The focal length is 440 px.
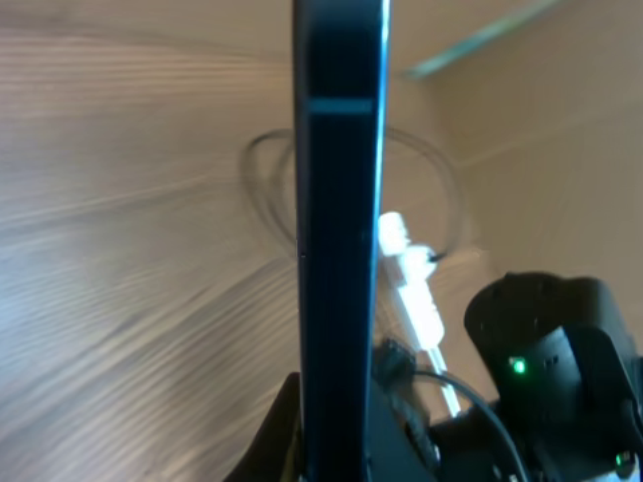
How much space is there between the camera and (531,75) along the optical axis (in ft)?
2.679

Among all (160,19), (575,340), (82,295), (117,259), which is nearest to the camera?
(575,340)

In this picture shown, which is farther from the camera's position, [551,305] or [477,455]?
[477,455]

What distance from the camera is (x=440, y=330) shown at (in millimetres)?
656

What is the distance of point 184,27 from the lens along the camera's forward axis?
45.8 centimetres

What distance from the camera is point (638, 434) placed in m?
0.197

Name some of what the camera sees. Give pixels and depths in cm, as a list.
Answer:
- phone [340, 201]: 5.3 cm

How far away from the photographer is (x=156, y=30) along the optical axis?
1.448ft

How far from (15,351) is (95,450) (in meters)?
0.089

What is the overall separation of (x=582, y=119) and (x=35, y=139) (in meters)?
0.841

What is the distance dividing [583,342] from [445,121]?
82.3cm

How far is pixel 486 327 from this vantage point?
0.212 meters

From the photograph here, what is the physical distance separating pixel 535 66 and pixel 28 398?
90.5 cm

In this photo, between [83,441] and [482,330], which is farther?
[83,441]

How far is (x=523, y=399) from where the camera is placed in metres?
0.210

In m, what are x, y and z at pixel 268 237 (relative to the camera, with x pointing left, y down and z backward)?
(0.058, -0.004, -0.489)

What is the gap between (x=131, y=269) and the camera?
0.369m

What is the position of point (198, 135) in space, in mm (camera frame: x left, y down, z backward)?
(126, -109, -456)
